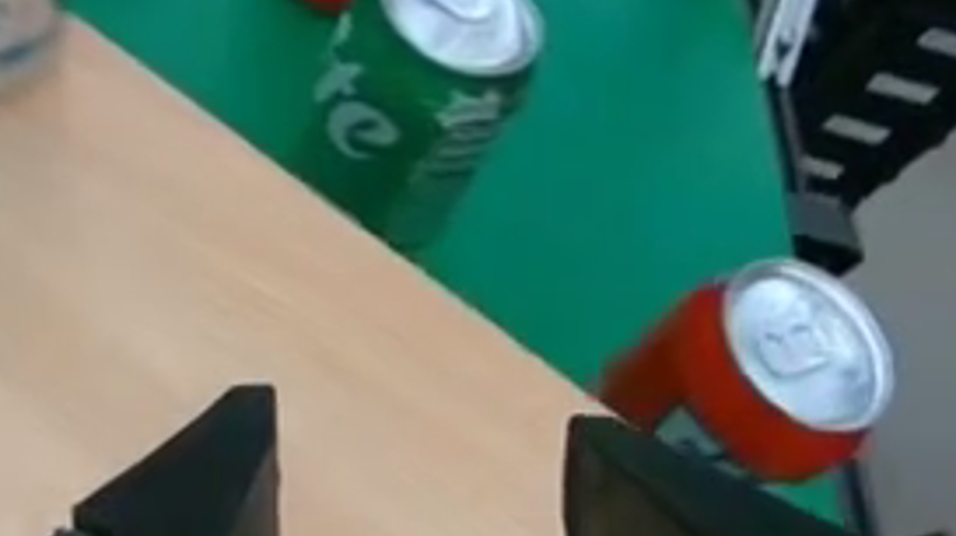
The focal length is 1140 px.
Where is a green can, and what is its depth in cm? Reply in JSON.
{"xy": [439, 36], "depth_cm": 34.0}
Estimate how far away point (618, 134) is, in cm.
51.6
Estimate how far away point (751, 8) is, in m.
0.595
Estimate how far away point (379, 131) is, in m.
0.356
